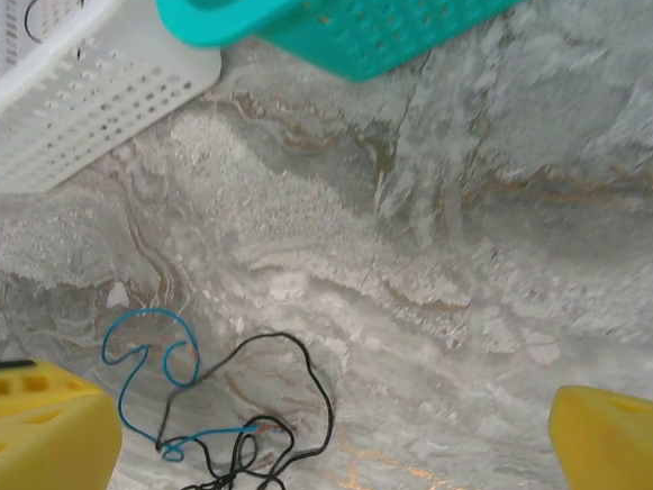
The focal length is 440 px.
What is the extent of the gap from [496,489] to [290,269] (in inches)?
5.41

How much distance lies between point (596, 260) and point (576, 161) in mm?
43

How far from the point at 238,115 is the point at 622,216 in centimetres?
21.4

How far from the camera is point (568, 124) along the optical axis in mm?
189

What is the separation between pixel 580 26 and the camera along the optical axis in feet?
0.64

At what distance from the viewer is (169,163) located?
297 mm

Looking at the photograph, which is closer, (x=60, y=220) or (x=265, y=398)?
(x=265, y=398)

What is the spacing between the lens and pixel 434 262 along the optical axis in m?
0.20

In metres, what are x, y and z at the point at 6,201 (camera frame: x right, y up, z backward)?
(-0.280, 0.038, -0.382)

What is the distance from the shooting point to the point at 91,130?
11.04 inches

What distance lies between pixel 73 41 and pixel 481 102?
18.5 centimetres

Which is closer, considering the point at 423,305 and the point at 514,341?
the point at 514,341

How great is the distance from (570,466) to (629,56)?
6.90 inches

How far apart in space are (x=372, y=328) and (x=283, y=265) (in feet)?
0.20

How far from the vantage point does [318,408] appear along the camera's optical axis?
0.21 metres

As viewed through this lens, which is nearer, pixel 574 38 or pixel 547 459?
pixel 547 459

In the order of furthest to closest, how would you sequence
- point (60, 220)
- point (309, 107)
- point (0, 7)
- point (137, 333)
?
point (0, 7)
point (60, 220)
point (137, 333)
point (309, 107)

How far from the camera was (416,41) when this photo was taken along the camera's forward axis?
20.7 centimetres

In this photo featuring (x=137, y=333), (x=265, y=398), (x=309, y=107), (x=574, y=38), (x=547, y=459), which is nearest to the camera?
(x=547, y=459)

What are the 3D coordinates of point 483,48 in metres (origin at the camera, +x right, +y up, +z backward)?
(0.077, 0.096, -0.213)

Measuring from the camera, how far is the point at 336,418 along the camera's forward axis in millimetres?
209

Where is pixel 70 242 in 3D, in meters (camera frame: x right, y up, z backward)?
(-0.193, 0.002, -0.329)

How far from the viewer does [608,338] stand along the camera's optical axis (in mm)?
166
